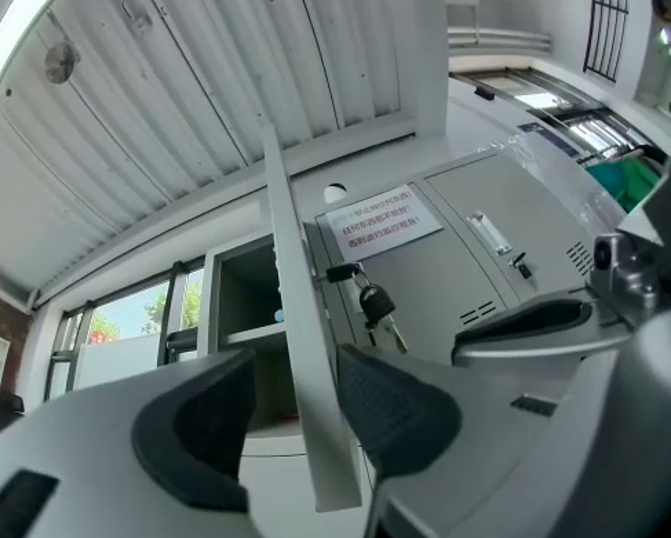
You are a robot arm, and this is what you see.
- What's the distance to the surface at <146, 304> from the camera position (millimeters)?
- It's roughly 1420 mm from the lens.
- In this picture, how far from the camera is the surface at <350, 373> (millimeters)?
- Around 94 mm.
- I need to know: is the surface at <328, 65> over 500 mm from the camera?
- yes
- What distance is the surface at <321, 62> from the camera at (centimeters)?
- Approximately 87.8 cm.
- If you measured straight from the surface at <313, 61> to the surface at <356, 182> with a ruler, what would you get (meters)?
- My estimate is 0.787 m.
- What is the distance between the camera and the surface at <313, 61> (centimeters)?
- It's roughly 86.1 cm from the lens.
